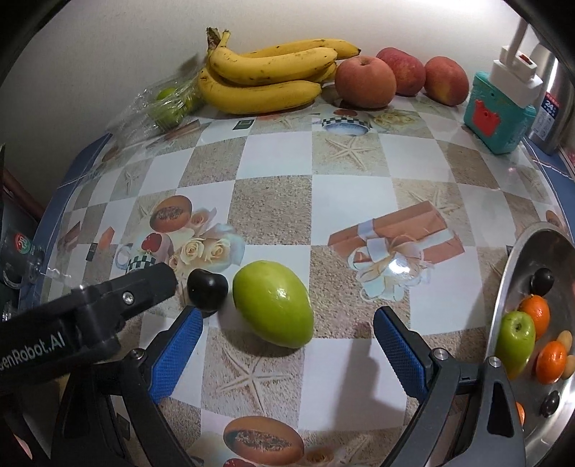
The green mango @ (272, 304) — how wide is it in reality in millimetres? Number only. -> 35
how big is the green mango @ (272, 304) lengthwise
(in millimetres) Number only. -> 54
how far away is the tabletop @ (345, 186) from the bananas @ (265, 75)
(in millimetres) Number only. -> 166
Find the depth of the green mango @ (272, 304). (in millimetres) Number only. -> 106
